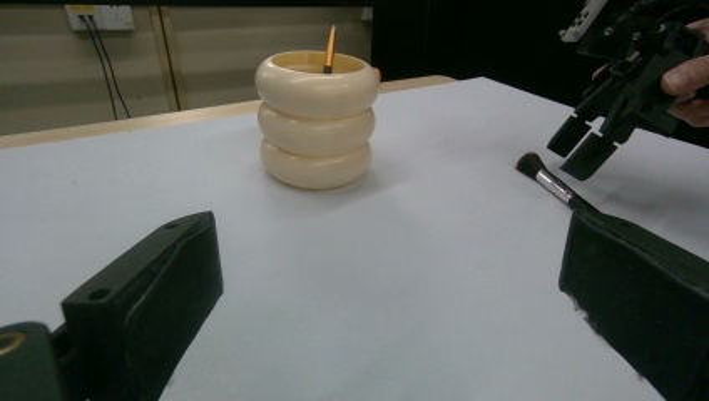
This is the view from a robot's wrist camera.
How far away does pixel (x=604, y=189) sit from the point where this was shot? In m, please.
Its depth is about 0.359 metres.
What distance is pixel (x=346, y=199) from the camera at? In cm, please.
Depth: 31.1 centimetres.
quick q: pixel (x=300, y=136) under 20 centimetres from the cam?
no
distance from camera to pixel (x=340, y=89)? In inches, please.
Pixel (x=340, y=89) sits about 10.6 inches away.
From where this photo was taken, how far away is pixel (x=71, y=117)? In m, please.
About 1.214 metres from the camera.
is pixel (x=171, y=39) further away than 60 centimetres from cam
yes
